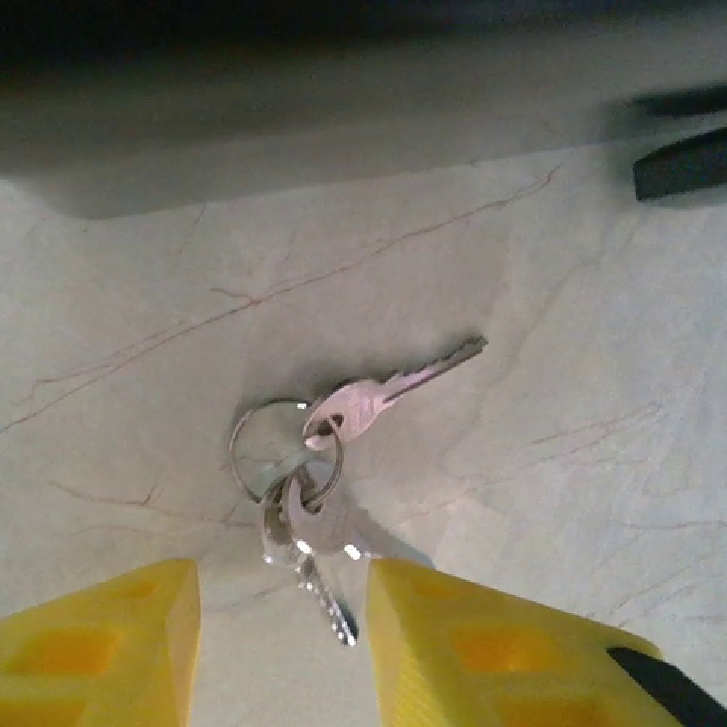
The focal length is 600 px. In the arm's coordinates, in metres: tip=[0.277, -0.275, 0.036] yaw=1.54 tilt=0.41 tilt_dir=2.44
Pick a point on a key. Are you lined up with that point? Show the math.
Key: pixel (326, 432)
Going straight down, the gripper lands at: (258, 545)
Gap right in the picture ≈ 0.012 m
Gap up in the picture ≈ 0.021 m
Picture right, in the arm's axes = (cos(yaw), sin(yaw)) = (cos(1.54), sin(1.54)) = (0.031, 1.000)
Picture up, in the arm's axes = (-sin(yaw), cos(yaw)) = (-1.000, 0.031)
Move = gap right * picture right + gap up * picture up = 0.012 * (0.031, 1.000) + 0.021 * (-1.000, 0.031) = (-0.021, 0.013) m
Target = tip + move = (0.277, -0.275) + (-0.021, 0.013) = (0.256, -0.262) m
Distance to move = sqrt((-0.021)^2 + 0.013^2) = 0.025 m
Lined up (within 0.02 m)? 0.025 >= 0.02, so no
